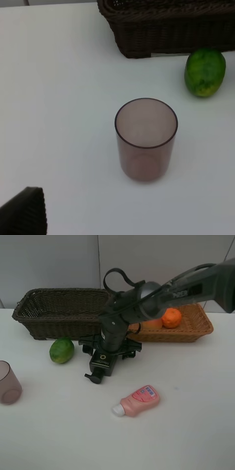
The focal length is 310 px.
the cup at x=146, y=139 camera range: 39 centimetres
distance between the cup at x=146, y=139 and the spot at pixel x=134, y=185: 6 centimetres
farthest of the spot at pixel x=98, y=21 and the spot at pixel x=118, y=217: the spot at pixel x=98, y=21
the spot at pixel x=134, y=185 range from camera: 40 centimetres
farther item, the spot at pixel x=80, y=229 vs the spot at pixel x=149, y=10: the spot at pixel x=149, y=10
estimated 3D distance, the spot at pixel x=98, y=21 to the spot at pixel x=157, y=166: 36 centimetres
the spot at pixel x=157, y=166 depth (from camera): 37 centimetres
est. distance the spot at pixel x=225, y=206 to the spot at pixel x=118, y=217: 13 centimetres
